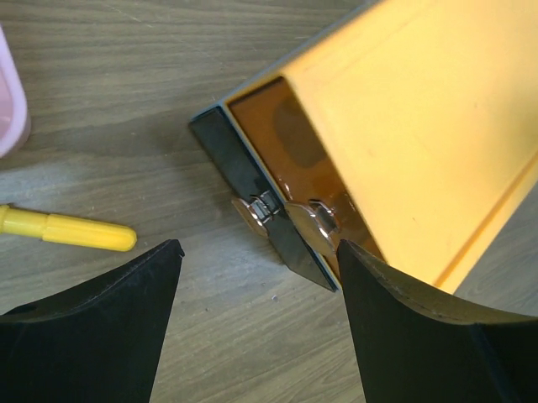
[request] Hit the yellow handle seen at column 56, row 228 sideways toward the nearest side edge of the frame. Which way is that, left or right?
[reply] left
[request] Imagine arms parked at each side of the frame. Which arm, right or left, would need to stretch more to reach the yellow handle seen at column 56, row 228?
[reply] right
